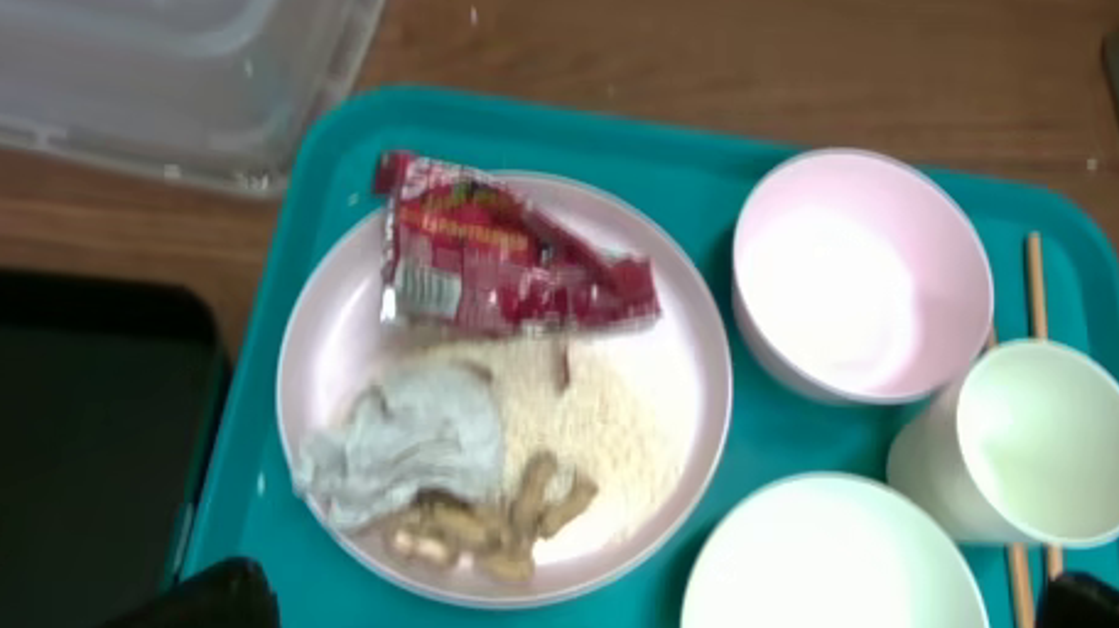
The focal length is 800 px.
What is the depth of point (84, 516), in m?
0.300
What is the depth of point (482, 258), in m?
0.344
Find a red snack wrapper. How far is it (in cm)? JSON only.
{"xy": [494, 271], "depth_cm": 34.7}
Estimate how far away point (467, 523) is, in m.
0.306
